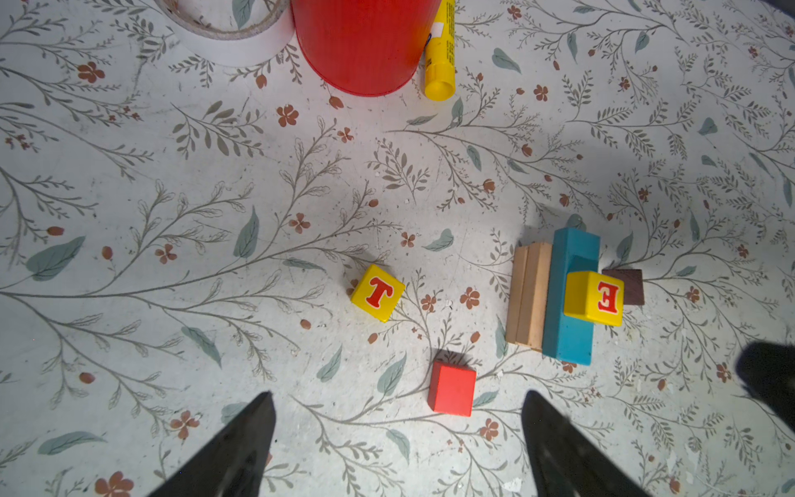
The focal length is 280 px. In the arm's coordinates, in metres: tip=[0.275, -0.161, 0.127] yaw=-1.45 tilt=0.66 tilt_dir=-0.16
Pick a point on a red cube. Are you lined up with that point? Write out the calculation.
Red cube: at (451, 388)
Where the gripper would land if it went straight down: (361, 350)
Gap right in the image ≈ 0.064 m
Gap up in the image ≈ -0.026 m
Image right, in the arm's axes = (cos(yaw), sin(yaw)) = (cos(-1.45), sin(-1.45)) = (0.121, -0.993)
Image up, in the arm's axes = (-sin(yaw), cos(yaw)) = (0.993, 0.121)
Move = gap right × image right + gap up × image up = 0.064 × (0.121, -0.993) + (-0.026) × (0.993, 0.121) = (-0.018, -0.067) m
Target = tip + move = (0.275, -0.161) + (-0.018, -0.067) = (0.257, -0.228) m
Distance to move = √((-0.018)² + (-0.067)²) = 0.069 m
Lined up (within 0.02 m)? 0.069 ≥ 0.02, so no
